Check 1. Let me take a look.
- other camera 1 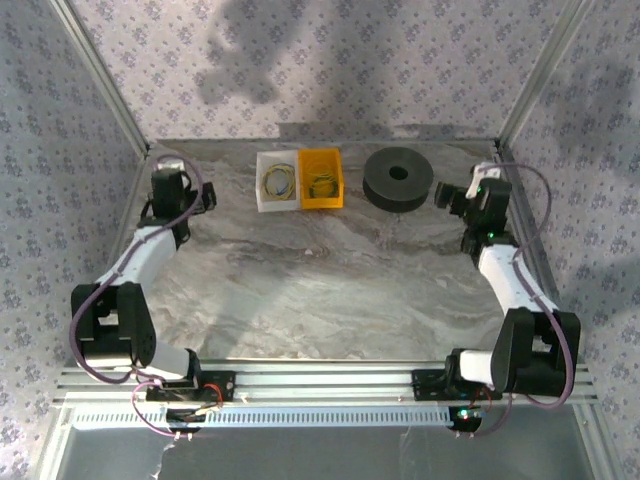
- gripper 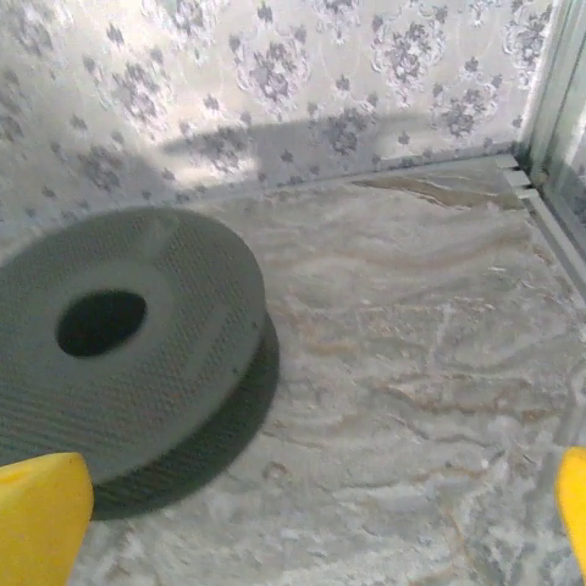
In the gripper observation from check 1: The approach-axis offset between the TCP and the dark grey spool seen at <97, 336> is 195 mm.
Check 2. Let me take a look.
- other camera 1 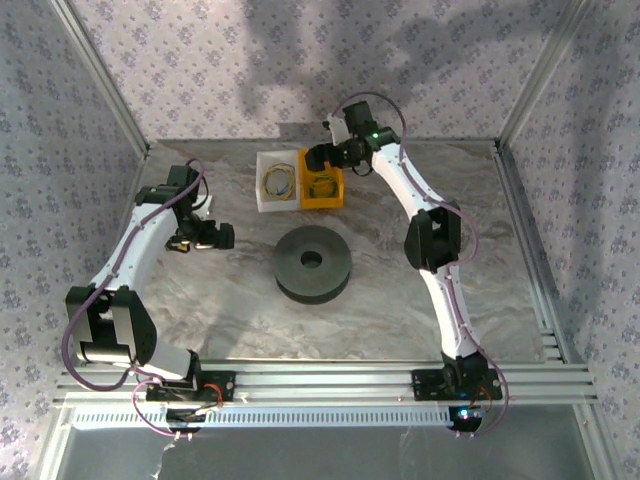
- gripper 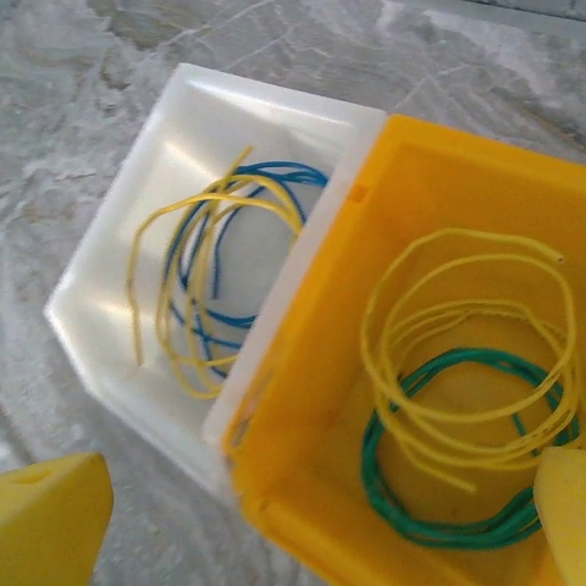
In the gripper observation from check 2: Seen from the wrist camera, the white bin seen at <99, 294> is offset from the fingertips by 112 mm left.
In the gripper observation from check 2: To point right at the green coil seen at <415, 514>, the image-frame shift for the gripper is down.
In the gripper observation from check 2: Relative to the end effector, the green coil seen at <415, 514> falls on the right.
